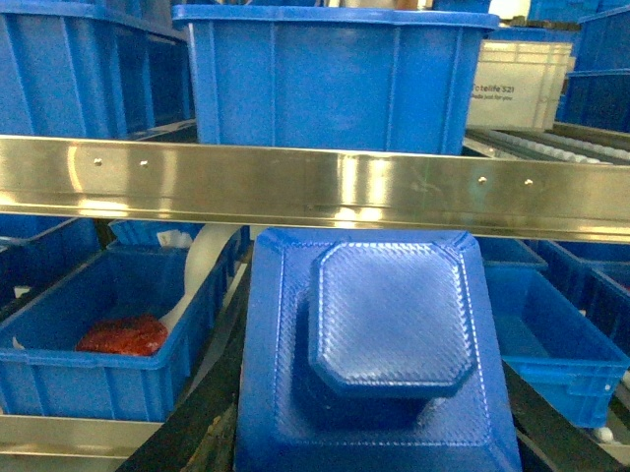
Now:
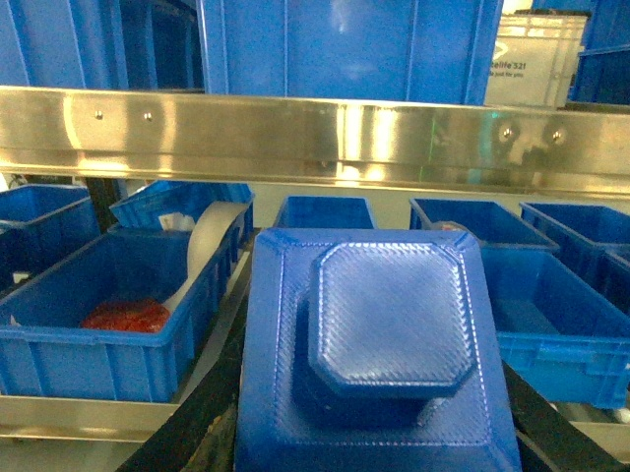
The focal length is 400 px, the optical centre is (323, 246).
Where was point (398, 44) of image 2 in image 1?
[380, 98]
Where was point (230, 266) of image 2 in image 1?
[227, 282]
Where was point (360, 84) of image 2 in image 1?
[345, 130]
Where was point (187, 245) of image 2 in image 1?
[184, 261]
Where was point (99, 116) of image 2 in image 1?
[99, 163]
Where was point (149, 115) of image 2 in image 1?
[145, 162]
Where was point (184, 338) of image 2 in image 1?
[180, 358]
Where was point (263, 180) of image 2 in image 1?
[258, 221]
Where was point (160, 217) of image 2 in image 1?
[158, 234]
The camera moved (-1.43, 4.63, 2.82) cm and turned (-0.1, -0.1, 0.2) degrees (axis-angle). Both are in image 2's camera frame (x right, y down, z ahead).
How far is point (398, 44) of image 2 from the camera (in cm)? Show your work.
In image 1: (380, 98)
Lens distortion: small
Corrected for the turn = (380, 98) rotated by (0.1, 0.1, -0.2) degrees = (380, 97)
Disparity in y = 97 - 44 = 53 px
Pixels from centre = 97 - 246 = -149 px
Depth = (focal length * move down - pixels from centre * move ahead) / disparity = (400 * 4.63 - (-149) * 2.82) / 53 = (1852 - (-420.18)) / 53 = 2272.18 / 53 = 42.9 cm
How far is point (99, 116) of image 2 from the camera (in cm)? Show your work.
In image 1: (99, 163)
Lens distortion: small
Corrected for the turn = (99, 163) rotated by (0.1, 0.1, -0.2) degrees = (100, 163)
Disparity in y = 163 - 116 = 47 px
Pixels from centre = 163 - 246 = -83 px
Depth = (focal length * move down - pixels from centre * move ahead) / disparity = (400 * 4.63 - (-83) * 2.82) / 47 = (1852 - (-234.06)) / 47 = 2086.06 / 47 = 44.4 cm
